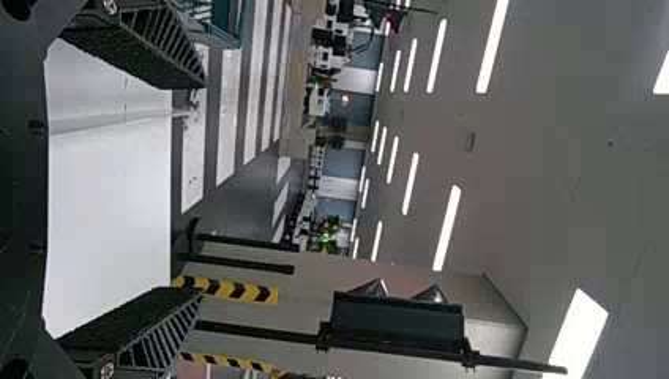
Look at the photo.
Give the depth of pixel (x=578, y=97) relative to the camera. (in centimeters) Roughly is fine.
237 cm.
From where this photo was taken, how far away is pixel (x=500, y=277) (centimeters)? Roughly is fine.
304 cm.
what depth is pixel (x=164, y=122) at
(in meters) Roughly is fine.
0.62 m.
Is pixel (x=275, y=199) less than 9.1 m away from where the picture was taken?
Yes.
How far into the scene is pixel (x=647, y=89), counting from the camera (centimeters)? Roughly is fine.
184 cm.
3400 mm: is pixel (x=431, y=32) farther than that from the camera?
Yes.
